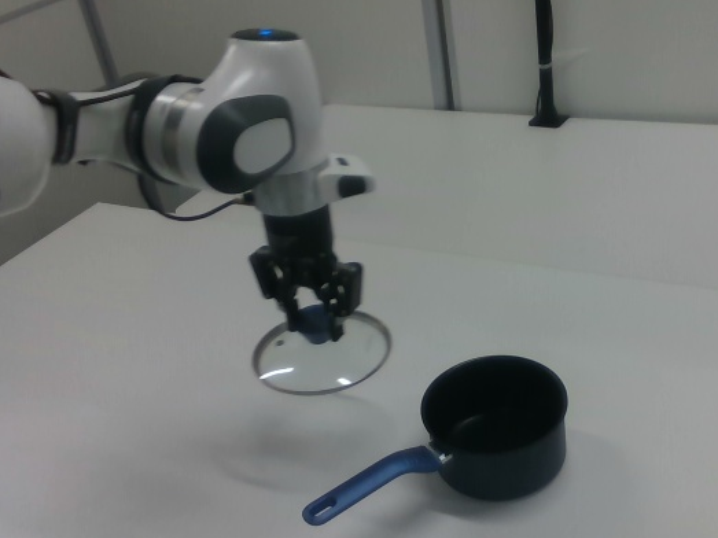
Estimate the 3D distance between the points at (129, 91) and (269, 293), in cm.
28.8
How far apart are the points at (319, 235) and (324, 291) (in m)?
0.073
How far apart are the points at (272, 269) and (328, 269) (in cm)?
9.5
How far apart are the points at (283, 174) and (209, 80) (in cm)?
12.0
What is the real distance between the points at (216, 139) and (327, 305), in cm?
27.0
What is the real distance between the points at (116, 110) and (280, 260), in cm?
24.7
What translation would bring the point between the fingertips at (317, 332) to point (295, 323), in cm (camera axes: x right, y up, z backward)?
-2.7, 1.1, -0.4
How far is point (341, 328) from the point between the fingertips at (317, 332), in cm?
4.5
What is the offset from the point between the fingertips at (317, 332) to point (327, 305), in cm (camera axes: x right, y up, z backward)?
1.8, 3.4, 5.0
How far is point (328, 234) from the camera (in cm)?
91.5
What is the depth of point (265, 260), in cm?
96.9
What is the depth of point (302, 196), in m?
0.861
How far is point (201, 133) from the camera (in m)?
0.738
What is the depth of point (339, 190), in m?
0.883
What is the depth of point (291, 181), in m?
0.849
